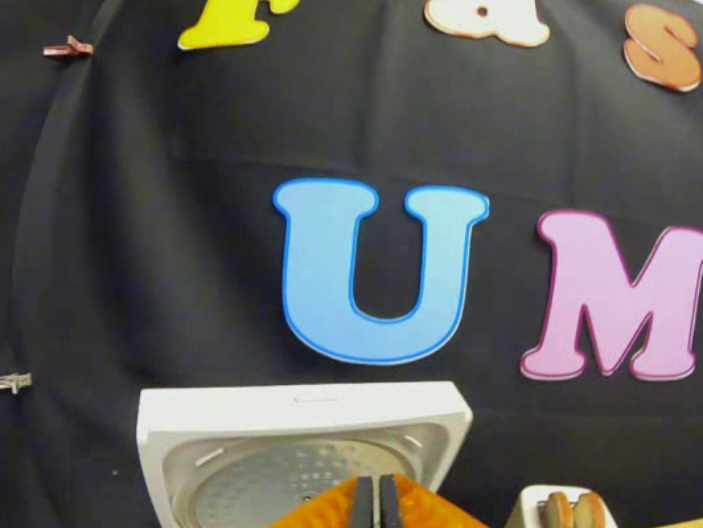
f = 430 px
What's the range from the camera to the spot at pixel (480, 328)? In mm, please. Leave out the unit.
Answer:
617
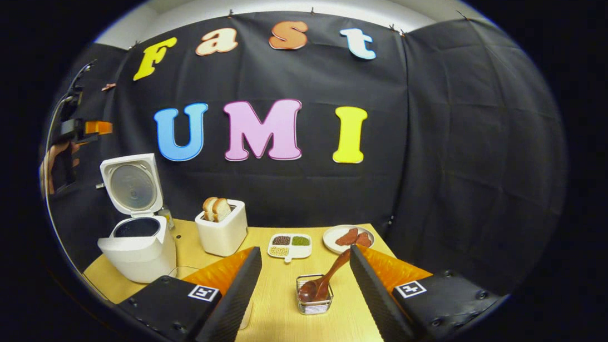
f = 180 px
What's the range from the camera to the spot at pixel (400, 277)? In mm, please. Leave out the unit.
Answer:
80
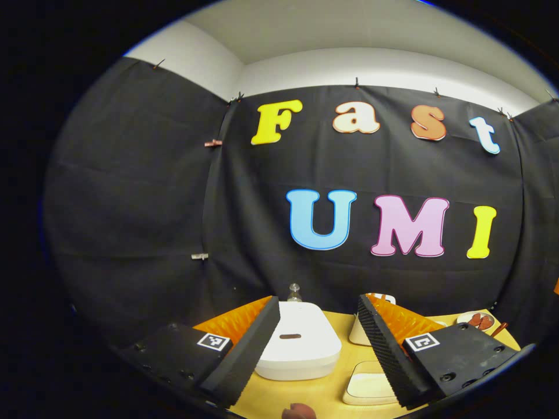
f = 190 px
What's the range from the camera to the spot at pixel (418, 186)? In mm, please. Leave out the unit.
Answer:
640
